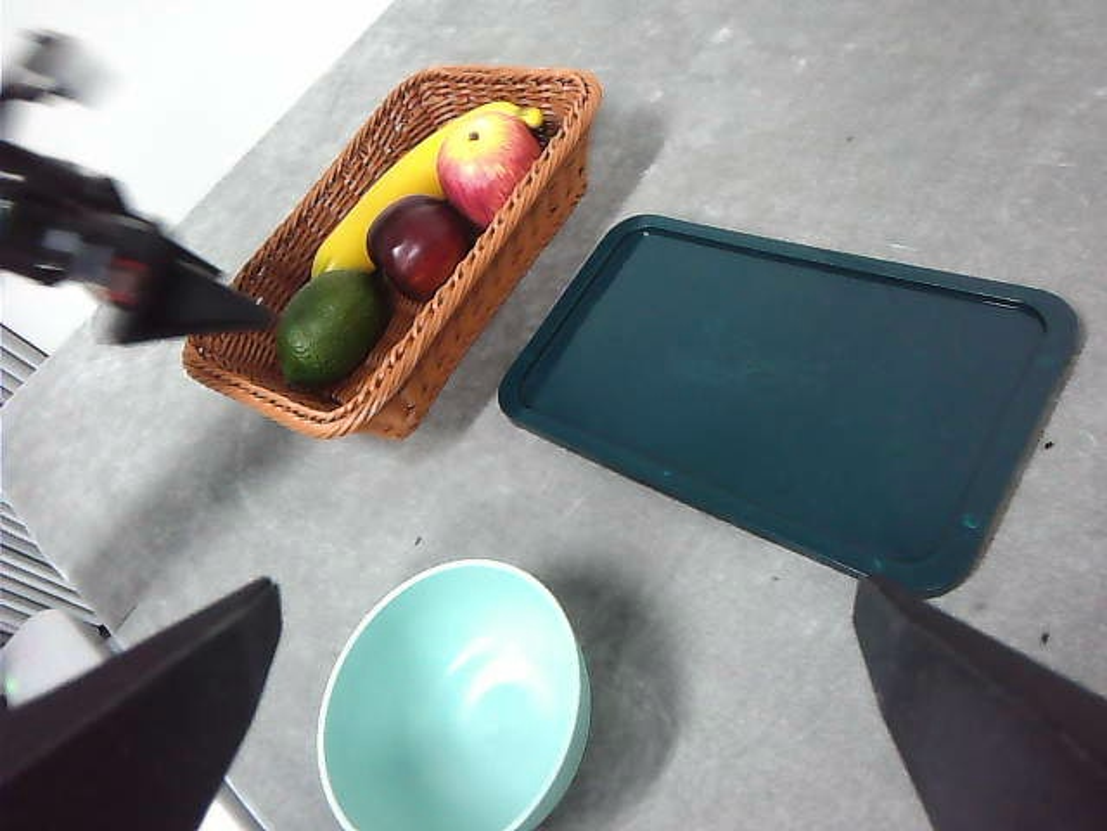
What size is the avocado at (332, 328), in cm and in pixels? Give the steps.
Real size ≈ 7.1 cm
Edge pixels: (332, 272), (332, 381)
Apparent size = 381 − 272 = 109 px
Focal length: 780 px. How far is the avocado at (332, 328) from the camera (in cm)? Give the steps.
Distance from the camera = focal length × real size / apparent size = 780 × 7.1 / 109 = 50.8 cm
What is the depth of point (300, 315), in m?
0.498
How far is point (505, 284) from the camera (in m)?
0.505
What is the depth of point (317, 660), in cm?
42.2
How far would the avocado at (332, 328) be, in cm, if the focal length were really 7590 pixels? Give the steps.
Distance from the camera = focal length × real size / apparent size = 7590 × 7.1 / 109 = 494.4 cm
